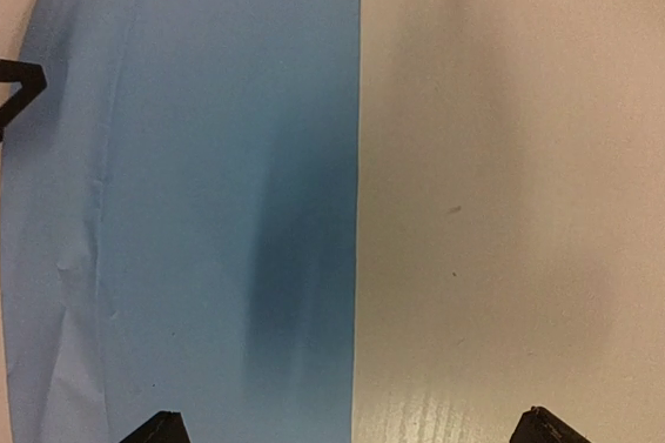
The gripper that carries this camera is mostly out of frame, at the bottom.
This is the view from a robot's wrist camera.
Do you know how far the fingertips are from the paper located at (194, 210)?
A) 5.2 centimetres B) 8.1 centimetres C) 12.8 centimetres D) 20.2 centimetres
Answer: C) 12.8 centimetres
